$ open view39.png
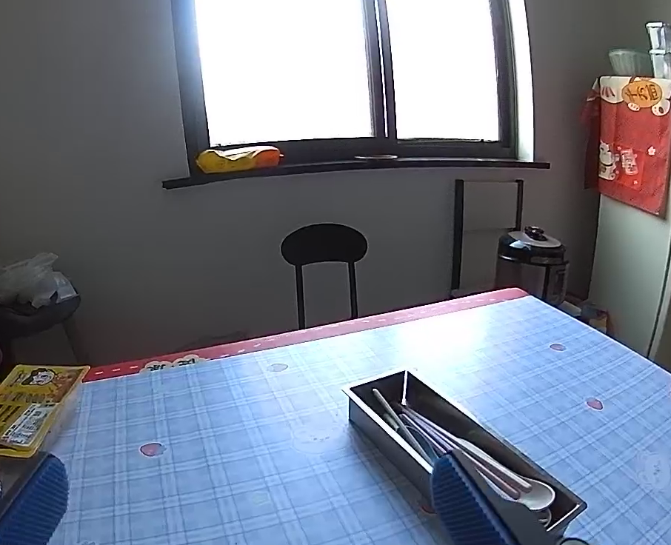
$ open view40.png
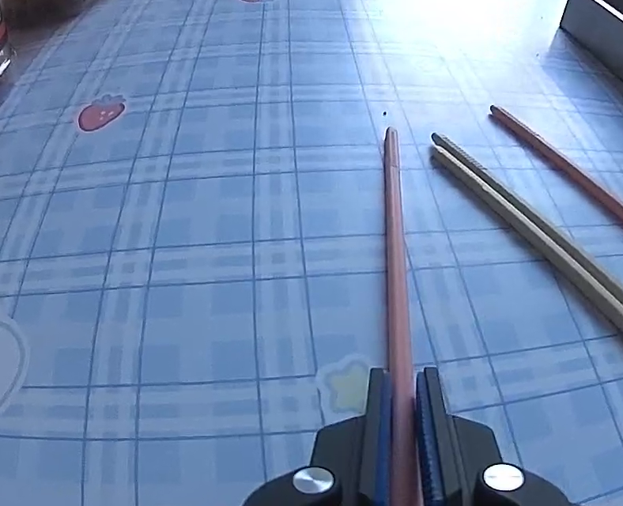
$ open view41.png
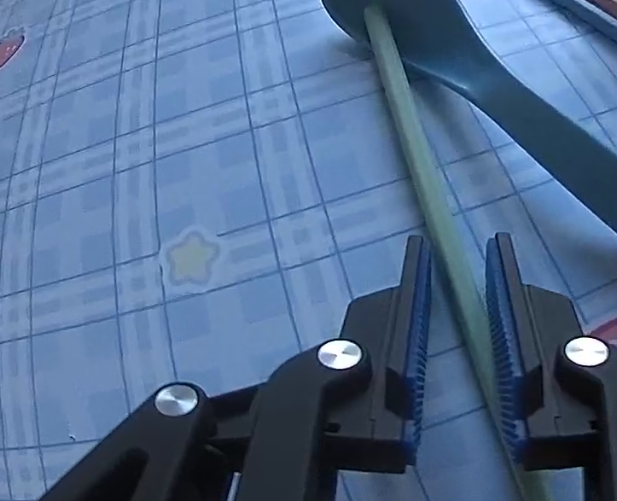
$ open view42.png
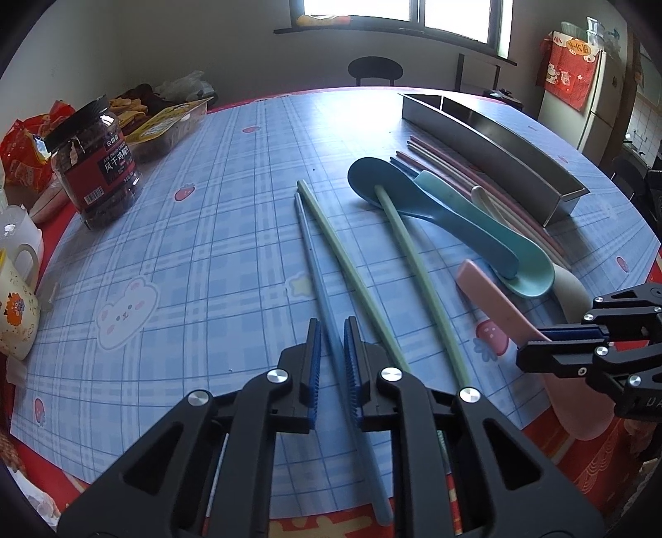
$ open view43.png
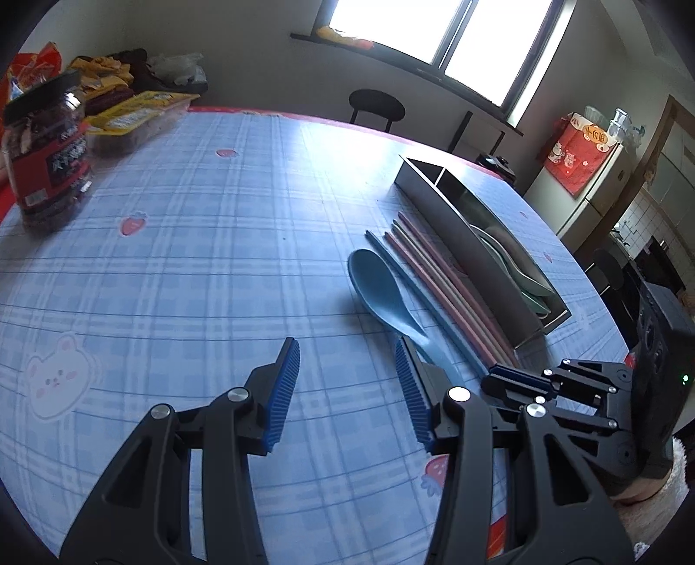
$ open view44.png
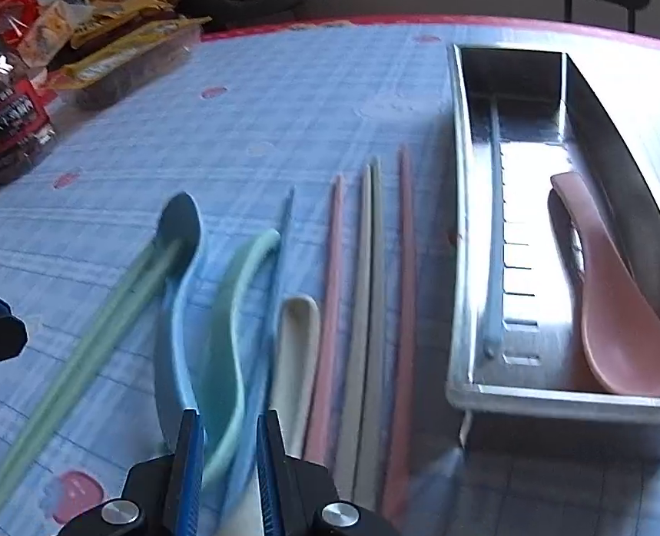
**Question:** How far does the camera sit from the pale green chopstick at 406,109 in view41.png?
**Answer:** ~0.15 meters

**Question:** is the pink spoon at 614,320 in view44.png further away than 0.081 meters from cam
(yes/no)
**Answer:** Yes

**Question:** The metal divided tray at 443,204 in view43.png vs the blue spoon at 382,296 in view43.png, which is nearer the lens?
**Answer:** The blue spoon

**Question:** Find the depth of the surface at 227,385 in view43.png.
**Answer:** ~0.13 meters

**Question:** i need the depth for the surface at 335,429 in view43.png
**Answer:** ~0.13 meters

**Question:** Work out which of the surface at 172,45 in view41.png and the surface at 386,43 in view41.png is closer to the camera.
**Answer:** The surface at 386,43 in view41.png

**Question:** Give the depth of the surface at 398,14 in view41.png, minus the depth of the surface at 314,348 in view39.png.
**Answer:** -0.53 meters

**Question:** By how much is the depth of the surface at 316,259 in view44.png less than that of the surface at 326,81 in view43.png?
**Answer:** 0.72 meters

